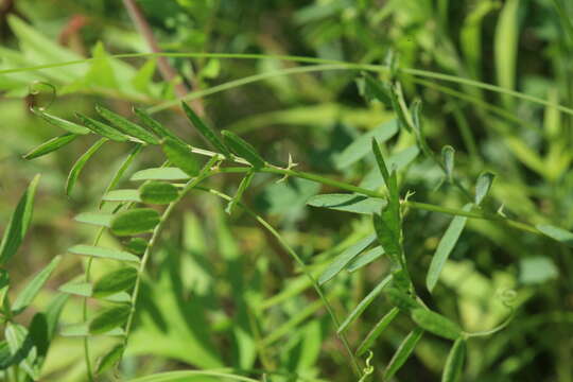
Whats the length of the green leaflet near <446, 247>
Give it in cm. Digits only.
2.3

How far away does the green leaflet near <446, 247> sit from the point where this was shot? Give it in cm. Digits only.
26.2

